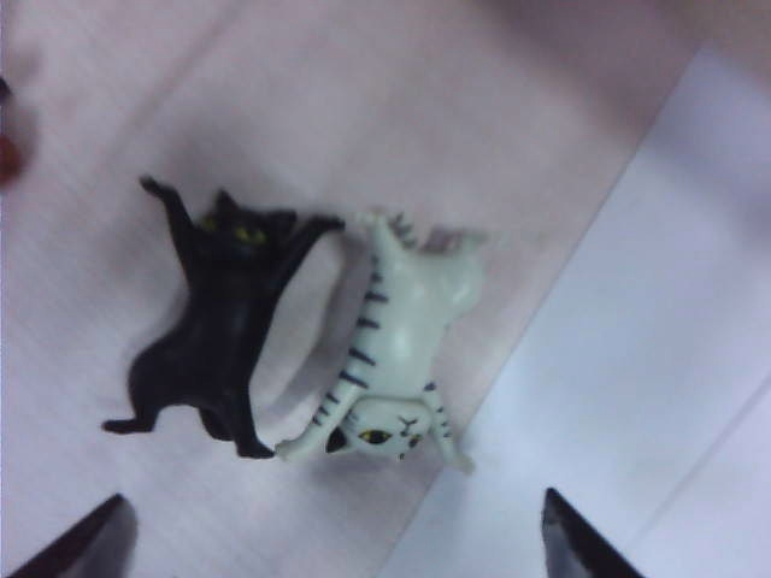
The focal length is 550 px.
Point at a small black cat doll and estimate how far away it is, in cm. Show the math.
Location: (239, 258)
Edges: (202, 422), (241, 208)
Span in the image = √((241 − 202)² + (422 − 208)²) = 218 px
Physical span ≈ 5.0 cm
Depth = focal length × physical span / span in the image = 550 × 5.0 / 218 = 12.6 cm
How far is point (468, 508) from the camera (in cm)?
12.6
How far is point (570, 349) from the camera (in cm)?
12.6
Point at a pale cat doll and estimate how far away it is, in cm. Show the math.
Location: (381, 408)
Edges: (375, 455), (392, 219)
Span in the image = √((392 − 375)² + (455 − 219)²) = 237 px
Physical span ≈ 5.1 cm
Depth = focal length × physical span / span in the image = 550 × 5.1 / 237 = 11.8 cm
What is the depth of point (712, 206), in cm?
12.5
